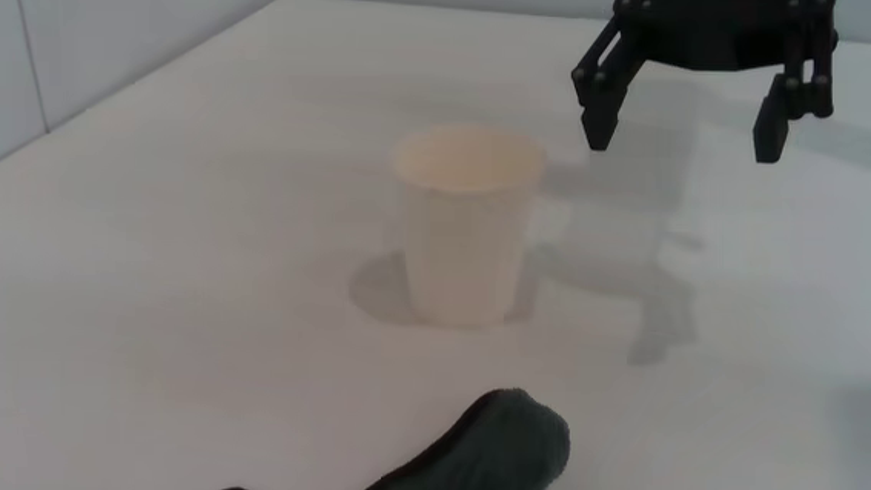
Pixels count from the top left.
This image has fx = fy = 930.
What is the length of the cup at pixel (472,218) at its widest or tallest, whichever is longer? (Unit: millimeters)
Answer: Roughly 97 mm
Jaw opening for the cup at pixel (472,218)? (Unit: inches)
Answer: Roughly 2.3 in
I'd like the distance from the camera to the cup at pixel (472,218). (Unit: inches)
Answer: Roughly 16.3 in
